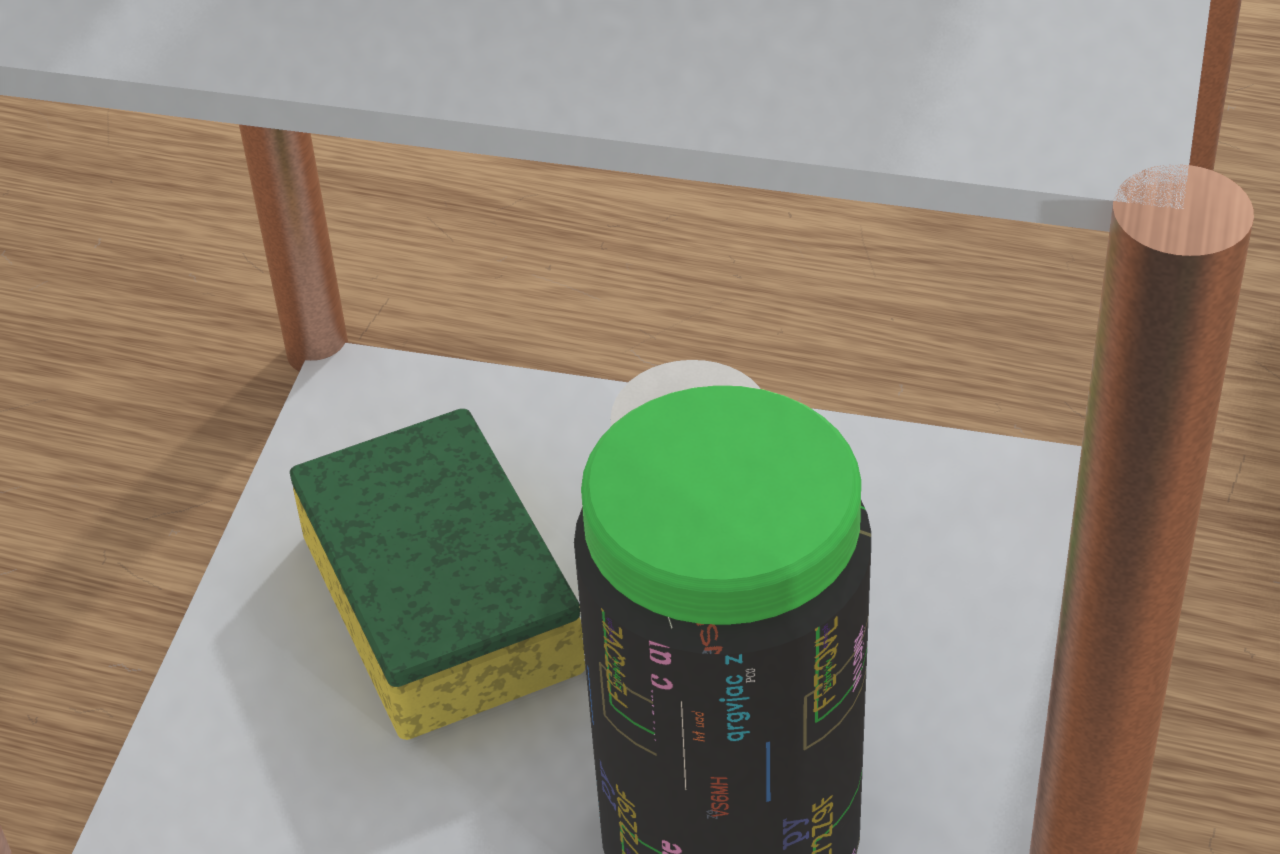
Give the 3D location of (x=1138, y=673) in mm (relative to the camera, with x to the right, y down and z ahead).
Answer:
(87, 43, 423)

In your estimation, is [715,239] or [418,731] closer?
[418,731]

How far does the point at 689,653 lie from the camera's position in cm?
53.8

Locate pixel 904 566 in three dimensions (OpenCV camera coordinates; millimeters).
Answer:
(78, 41, 711)

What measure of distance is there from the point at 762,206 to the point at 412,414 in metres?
0.152

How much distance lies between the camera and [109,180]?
0.858 meters

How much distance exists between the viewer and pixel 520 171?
0.852m

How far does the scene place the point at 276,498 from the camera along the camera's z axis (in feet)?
2.429

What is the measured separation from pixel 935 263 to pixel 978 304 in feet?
0.079

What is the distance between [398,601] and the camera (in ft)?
2.197

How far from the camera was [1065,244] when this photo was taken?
0.814 meters

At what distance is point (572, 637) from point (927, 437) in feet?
0.463

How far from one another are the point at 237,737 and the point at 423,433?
104 mm

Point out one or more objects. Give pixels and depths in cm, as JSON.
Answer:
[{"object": "jar", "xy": [725, 626], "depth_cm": 53.6}]

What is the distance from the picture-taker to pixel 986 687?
2.228ft

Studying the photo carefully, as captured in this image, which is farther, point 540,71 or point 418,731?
point 418,731

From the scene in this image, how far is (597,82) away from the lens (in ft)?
1.266

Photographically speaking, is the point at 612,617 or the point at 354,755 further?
the point at 354,755
